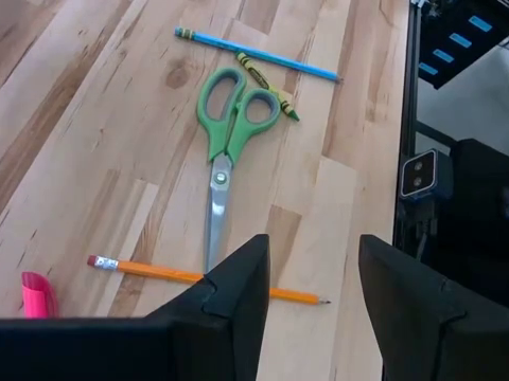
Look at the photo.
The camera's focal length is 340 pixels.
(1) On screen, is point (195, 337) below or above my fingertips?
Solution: Point (195, 337) appears below the fingertips in the shot.
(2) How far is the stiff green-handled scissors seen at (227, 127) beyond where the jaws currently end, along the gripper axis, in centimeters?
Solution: About 21.7cm.
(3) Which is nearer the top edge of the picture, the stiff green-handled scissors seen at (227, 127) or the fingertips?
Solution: The stiff green-handled scissors seen at (227, 127) is closer to the top edge than the fingertips.
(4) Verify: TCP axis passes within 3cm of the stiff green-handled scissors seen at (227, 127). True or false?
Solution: False
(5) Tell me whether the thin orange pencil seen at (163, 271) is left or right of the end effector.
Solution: Should be left.
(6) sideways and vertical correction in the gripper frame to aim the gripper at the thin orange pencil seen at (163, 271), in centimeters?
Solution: Shift 10.2cm left and 8.5cm down.
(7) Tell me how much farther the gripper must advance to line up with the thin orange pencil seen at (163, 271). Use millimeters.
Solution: Estimated 121mm.
